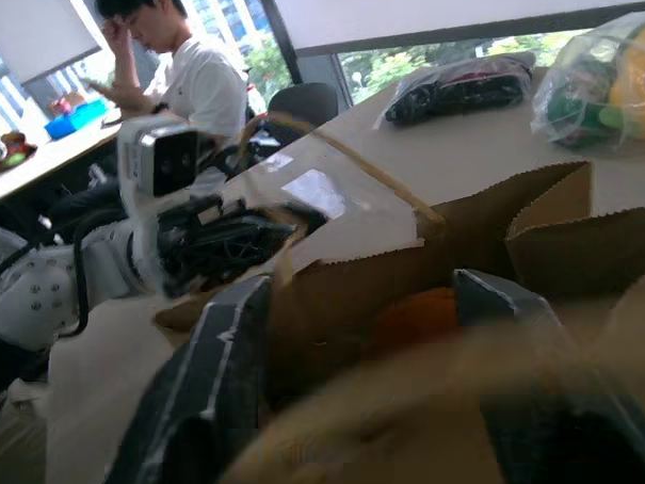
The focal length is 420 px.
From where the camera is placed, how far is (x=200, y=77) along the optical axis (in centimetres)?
107.4

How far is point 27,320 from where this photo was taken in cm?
29.3

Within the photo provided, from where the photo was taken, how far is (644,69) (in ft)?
1.208

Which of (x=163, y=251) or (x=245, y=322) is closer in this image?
(x=245, y=322)

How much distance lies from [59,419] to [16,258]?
0.551 ft

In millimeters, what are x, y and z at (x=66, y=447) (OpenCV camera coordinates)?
(-213, 171, 346)

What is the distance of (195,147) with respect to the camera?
29.2 centimetres

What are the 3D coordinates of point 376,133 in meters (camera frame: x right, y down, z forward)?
(0.080, -0.159, 0.618)

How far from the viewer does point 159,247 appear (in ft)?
0.939

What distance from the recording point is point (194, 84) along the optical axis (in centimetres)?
108.4

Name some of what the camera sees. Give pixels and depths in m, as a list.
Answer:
- person (187, 77): 1.084 m

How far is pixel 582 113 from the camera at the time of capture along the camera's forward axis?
393mm

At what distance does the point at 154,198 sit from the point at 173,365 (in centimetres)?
23.9

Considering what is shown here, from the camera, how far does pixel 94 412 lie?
36.7 cm

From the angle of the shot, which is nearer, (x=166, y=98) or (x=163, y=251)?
(x=163, y=251)

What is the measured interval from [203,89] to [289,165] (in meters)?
0.565

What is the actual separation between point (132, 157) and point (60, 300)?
0.119 metres

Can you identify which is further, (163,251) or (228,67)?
(228,67)
